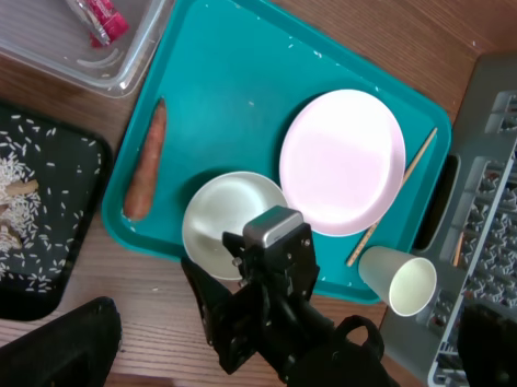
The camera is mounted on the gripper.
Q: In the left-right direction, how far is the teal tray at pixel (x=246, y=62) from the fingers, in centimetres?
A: Roughly 4.9 cm to the left.
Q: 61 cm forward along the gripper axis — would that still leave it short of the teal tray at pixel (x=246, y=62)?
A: No
